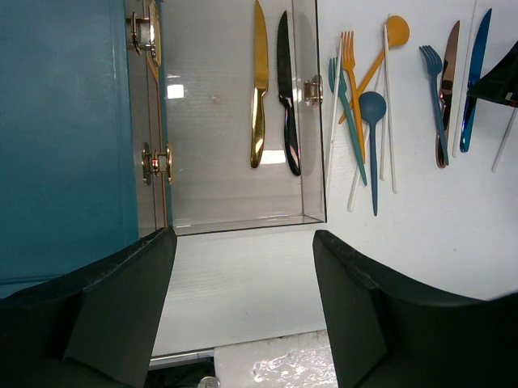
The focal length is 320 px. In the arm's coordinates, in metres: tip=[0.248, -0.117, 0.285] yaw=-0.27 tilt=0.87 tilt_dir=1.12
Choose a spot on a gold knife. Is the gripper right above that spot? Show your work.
Gold knife: at (261, 74)
Going straight down, the gripper lands at: (209, 204)
Offset right in the image ≈ 0.067 m
Offset up in the image ≈ 0.170 m
Image right, in the arm's axes = (cos(yaw), sin(yaw)) = (cos(-0.27), sin(-0.27)) = (0.964, -0.267)
Image up, in the arm's axes = (-sin(yaw), cos(yaw)) = (0.267, 0.964)
Move = offset right × image right + offset up × image up = 0.067 × (0.964, -0.267) + 0.170 × (0.267, 0.964) = (0.110, 0.146) m
Target = tip + move = (0.248, -0.117) + (0.110, 0.146) = (0.358, 0.029) m
Length of the move = √(0.110² + 0.146²) = 0.183 m
Lined up (within 0.02 m)? 0.183 ≥ 0.02, so no
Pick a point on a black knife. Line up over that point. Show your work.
Black knife: at (283, 38)
Going straight down, the gripper lands at: (209, 204)
Offset right in the image ≈ 0.096 m
Offset up in the image ≈ 0.220 m
Image right, in the arm's axes = (cos(yaw), sin(yaw)) = (cos(-0.27), sin(-0.27)) = (0.964, -0.267)
Image up, in the arm's axes = (-sin(yaw), cos(yaw)) = (0.267, 0.964)
Move = offset right × image right + offset up × image up = 0.096 × (0.964, -0.267) + 0.220 × (0.267, 0.964) = (0.151, 0.186) m
Target = tip + move = (0.248, -0.117) + (0.151, 0.186) = (0.399, 0.069) m
Length of the move = √(0.151² + 0.186²) = 0.240 m
Already lined up (within 0.02 m)? 0.240 ≥ 0.02, so no
